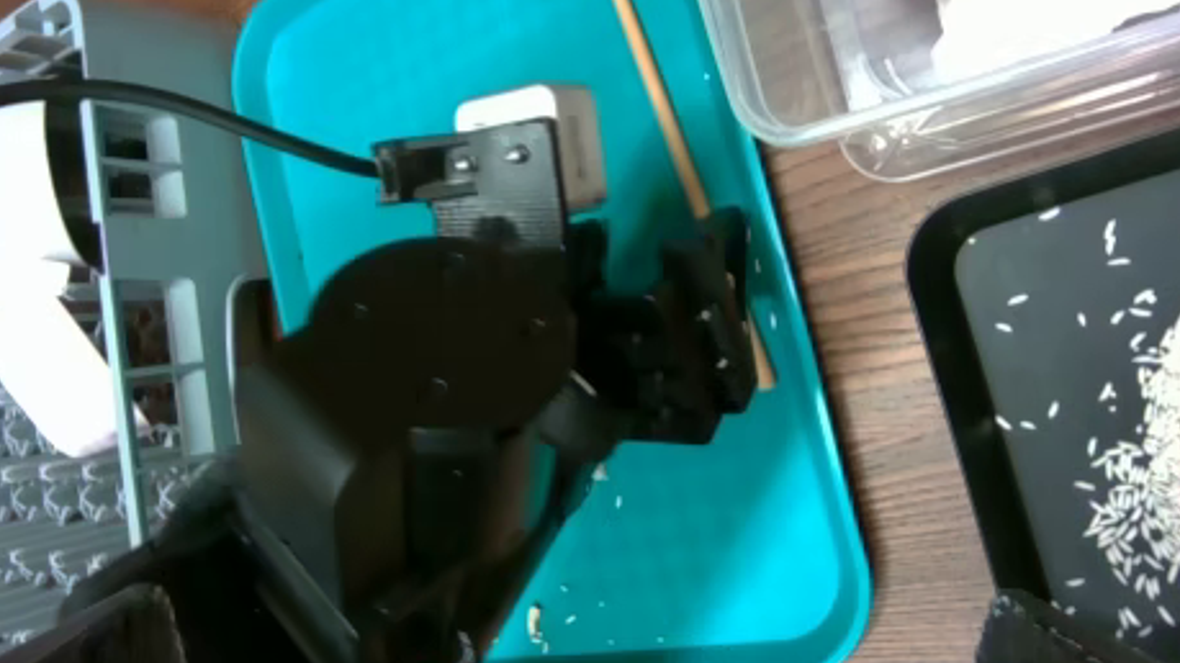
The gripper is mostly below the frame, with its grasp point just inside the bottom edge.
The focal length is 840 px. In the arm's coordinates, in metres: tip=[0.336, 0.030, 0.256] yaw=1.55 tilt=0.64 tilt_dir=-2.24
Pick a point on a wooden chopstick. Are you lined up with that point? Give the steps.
Wooden chopstick: at (646, 62)
Where the gripper would land if lowered straight down: (930, 384)
Offset right in the picture ~ -0.121 m
Offset up in the picture ~ 0.137 m
Picture right, in the arm's axes = (cos(yaw), sin(yaw)) = (cos(1.55), sin(1.55)) = (0.021, 1.000)
Picture up, in the arm's axes = (-sin(yaw), cos(yaw)) = (-1.000, 0.021)
Move = offset right * picture right + offset up * picture up = -0.121 * (0.021, 1.000) + 0.137 * (-1.000, 0.021) = (-0.140, -0.118) m
New position = tip + move = (0.336, 0.030) + (-0.140, -0.118) = (0.196, -0.088) m
Length of the move = sqrt((-0.140)**2 + (-0.118)**2) = 0.183 m
Lined up (within 0.02 m)? 0.183 >= 0.02, so no
